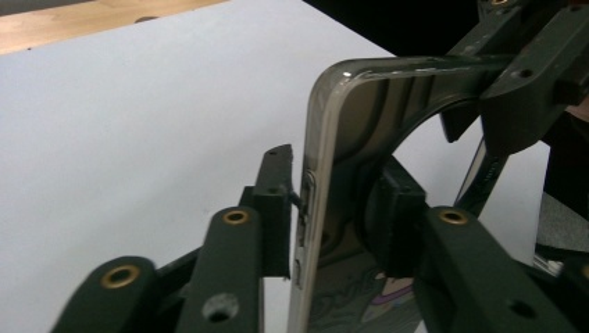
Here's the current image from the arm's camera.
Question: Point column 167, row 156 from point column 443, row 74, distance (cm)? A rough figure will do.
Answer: 23 centimeters

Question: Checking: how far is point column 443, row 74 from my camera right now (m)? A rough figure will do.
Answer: 0.09 meters

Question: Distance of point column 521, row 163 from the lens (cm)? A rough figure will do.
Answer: 38 centimeters

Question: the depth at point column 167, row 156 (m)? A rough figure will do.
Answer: 0.26 meters

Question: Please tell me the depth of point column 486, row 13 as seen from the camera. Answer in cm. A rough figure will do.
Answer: 12 centimeters

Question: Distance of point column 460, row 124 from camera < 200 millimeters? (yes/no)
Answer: yes

